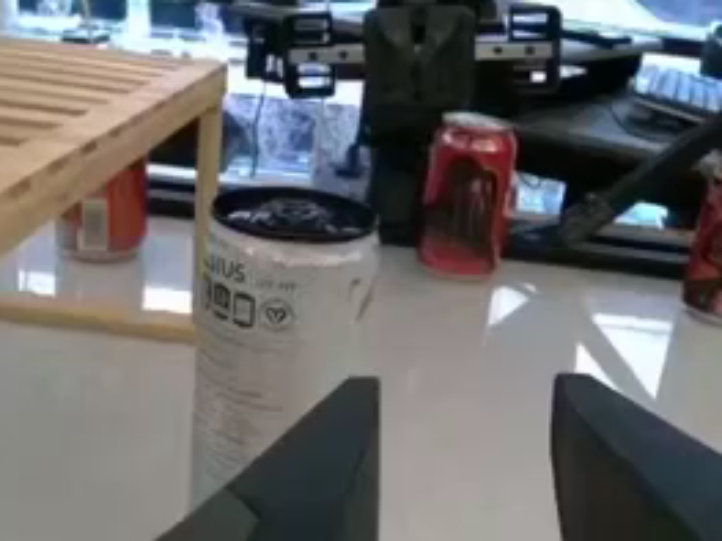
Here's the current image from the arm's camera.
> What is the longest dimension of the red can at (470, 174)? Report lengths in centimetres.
12.4 cm.
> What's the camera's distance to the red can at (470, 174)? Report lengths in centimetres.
66.9 cm.
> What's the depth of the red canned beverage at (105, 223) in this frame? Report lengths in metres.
0.651 m.
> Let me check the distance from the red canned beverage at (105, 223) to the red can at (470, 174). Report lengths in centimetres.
27.2 cm.
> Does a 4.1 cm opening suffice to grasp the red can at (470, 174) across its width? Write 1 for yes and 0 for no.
0
